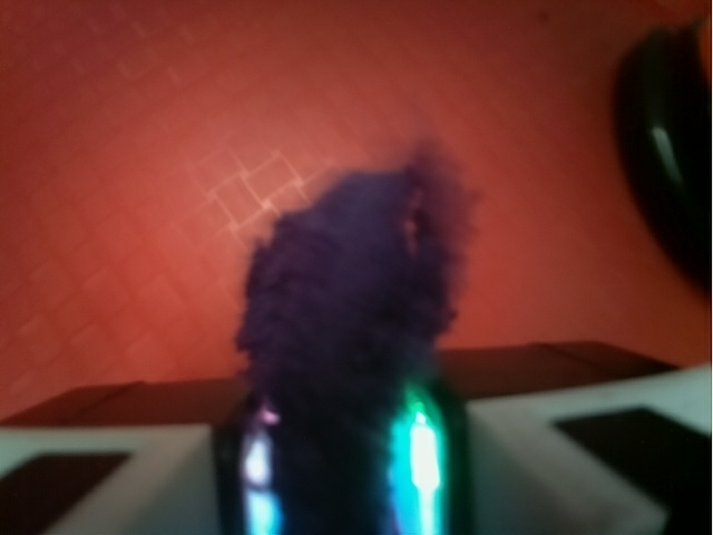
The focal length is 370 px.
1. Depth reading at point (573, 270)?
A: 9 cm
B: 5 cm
A
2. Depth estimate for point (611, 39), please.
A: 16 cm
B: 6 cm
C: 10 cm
C
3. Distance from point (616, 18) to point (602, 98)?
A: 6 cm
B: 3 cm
B
